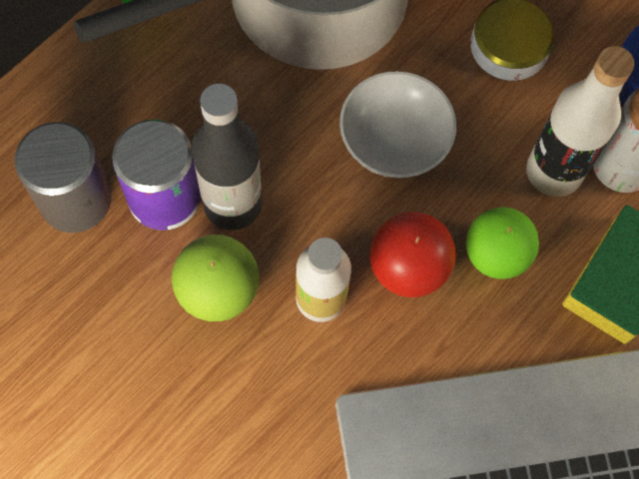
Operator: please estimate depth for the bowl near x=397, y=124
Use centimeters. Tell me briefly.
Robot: It's roughly 116.2cm from the lens.
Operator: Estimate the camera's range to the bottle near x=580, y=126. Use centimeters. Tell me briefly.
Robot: It's about 100.4cm away.
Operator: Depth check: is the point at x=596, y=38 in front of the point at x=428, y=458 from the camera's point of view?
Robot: no
